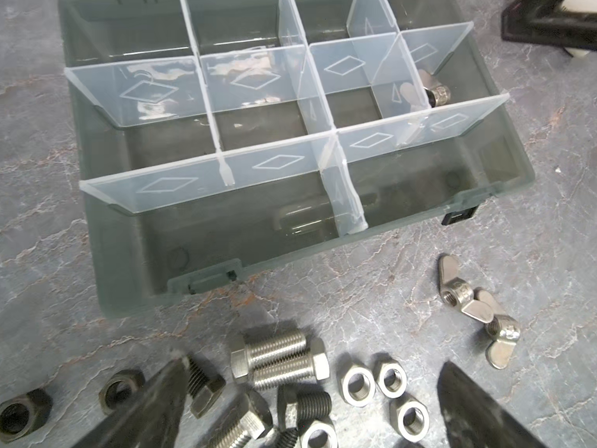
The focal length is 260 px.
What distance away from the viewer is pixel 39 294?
178 millimetres

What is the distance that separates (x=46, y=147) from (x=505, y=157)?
0.348 metres

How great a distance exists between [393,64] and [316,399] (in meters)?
0.233

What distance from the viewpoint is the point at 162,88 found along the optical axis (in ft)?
0.601

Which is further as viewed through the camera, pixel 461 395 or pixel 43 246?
pixel 43 246

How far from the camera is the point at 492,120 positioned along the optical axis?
0.205m

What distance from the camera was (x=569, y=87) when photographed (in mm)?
281

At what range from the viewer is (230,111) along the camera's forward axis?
8.68 inches

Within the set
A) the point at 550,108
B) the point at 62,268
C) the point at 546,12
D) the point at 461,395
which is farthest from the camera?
the point at 550,108

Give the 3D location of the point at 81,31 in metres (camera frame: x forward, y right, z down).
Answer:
(0.189, -0.151, -0.125)

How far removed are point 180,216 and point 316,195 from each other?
10.5 centimetres

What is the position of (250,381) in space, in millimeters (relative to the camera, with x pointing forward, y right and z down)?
(180, -32, 100)

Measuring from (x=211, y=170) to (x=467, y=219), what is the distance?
0.218 metres

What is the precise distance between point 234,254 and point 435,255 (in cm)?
16.6

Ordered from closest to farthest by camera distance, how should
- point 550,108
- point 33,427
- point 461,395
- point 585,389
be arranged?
point 461,395, point 33,427, point 585,389, point 550,108

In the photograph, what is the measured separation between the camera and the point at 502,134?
0.655 feet

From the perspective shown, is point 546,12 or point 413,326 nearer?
point 546,12

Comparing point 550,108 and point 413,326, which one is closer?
point 413,326

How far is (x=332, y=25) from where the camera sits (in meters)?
0.244

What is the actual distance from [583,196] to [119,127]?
16.91 inches

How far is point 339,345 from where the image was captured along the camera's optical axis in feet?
0.634

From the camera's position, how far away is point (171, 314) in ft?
0.604

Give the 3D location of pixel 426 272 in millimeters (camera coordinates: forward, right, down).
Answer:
(214, 108, 38)
